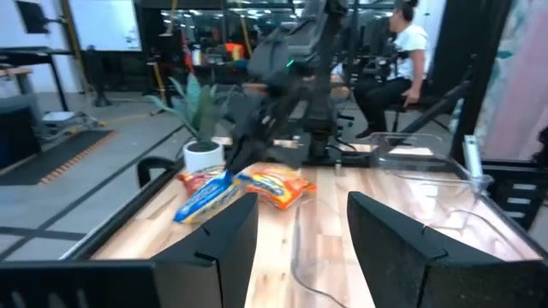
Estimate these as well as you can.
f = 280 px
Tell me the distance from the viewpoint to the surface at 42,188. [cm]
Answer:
Somewhere near 240.2 cm.
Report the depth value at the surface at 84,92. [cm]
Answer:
That's 487.7 cm.
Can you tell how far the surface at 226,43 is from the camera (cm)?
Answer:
448.2 cm or so.
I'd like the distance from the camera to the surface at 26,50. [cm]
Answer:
The camera is 337.4 cm from the surface at 26,50.
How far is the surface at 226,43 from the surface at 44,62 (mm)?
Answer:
About 2463 mm, straight-line.
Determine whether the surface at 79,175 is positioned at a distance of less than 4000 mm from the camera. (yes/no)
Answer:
yes
